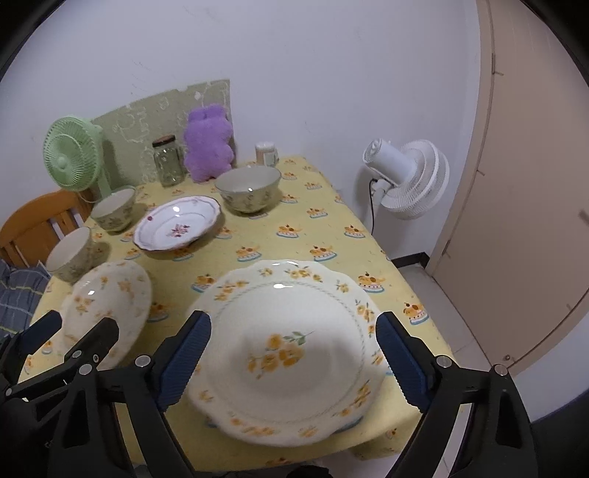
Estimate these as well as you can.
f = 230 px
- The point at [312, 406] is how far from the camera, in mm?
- 176 millimetres
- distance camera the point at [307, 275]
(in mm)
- 281 millimetres
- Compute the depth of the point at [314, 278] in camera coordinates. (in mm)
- 278 millimetres
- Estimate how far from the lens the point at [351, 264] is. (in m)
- 0.331 metres
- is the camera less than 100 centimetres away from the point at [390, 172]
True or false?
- true
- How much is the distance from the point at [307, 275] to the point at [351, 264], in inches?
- 3.4 inches
